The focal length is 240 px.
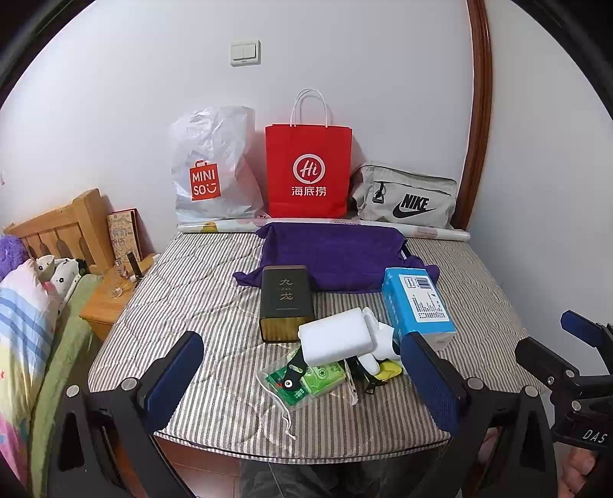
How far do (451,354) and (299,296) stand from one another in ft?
0.932

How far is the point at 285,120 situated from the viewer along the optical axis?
0.611 metres

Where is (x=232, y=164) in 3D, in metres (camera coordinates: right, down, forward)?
(-0.175, -0.253, 0.531)

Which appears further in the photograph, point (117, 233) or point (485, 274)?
point (117, 233)

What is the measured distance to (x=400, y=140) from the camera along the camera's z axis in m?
0.646

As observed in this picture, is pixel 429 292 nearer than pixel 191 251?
Yes

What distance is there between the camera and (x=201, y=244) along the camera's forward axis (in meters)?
0.578

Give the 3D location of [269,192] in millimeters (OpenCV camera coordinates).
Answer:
(-95, -209, 641)

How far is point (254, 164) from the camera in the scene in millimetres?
646

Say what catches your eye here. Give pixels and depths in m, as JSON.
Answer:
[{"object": "wooden nightstand", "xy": [104, 303], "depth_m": 0.599}, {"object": "white foam block", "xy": [334, 340], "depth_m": 0.259}, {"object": "rolled sheet", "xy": [433, 231], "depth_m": 0.619}, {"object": "red paper bag", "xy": [308, 172], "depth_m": 0.601}, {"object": "striped mattress", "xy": [215, 299], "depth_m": 0.428}, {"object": "purple cloth tray", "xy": [333, 256], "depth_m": 0.540}]

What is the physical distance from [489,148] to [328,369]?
0.885 m

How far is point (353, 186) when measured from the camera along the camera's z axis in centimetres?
68.2

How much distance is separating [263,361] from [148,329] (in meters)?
0.225

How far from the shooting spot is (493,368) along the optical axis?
29.1 cm

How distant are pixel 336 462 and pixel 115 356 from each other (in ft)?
1.292

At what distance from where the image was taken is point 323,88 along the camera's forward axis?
0.550m

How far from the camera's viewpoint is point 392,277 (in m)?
0.402

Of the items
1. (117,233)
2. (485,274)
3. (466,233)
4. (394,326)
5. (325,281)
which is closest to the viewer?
(394,326)
